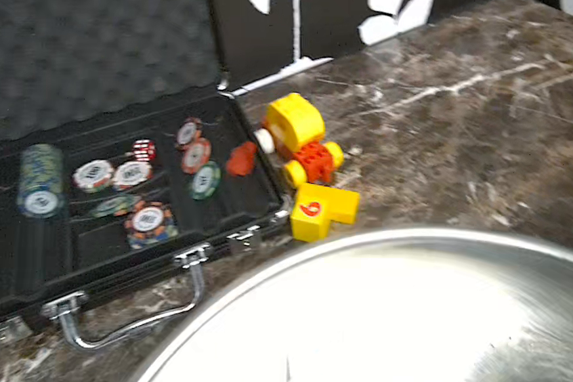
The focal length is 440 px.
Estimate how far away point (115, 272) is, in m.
0.368
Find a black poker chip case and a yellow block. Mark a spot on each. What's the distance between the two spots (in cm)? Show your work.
Black poker chip case: at (39, 13), depth ≈ 42.7 cm
Yellow block: at (323, 205), depth ≈ 41.0 cm
Difference across the image ≈ 32.3 cm
Depth difference = 42.7 - 41.0 = 1.7 cm
Total distance = √(difference across the image² + depth difference²) = √(32.3² + 1.7²) = 32.3 cm
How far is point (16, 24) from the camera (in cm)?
42.5
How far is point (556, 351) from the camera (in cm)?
19.3
